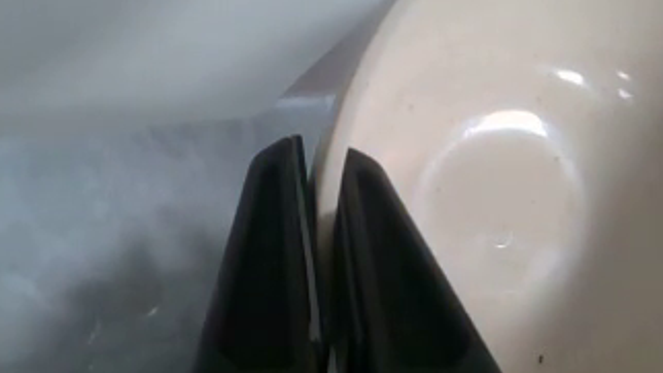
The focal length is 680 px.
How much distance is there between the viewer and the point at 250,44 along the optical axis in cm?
46.3

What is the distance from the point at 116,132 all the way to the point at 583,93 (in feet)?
2.087

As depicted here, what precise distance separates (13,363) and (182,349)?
180 mm

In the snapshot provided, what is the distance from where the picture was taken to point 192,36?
0.420 metres

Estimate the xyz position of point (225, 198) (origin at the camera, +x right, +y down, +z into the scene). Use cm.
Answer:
(-12.6, 1.5, 78.4)

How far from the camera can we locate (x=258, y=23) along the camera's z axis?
42.3 centimetres

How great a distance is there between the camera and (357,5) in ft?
1.393

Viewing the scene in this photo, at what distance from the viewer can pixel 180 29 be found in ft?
1.337

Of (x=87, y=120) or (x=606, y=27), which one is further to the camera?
(x=87, y=120)

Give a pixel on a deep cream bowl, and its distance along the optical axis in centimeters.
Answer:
[639, 211], 19.2 centimeters

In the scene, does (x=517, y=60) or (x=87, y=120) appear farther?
(x=87, y=120)

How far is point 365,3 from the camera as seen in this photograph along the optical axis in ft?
1.388

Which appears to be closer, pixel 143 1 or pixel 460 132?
pixel 460 132

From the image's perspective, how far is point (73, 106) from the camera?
53.4cm

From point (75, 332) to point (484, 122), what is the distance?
0.631 metres

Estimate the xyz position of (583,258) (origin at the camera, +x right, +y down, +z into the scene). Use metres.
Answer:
(0.069, 0.020, 0.193)

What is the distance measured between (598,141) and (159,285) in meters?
0.624

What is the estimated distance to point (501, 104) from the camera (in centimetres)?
18.2
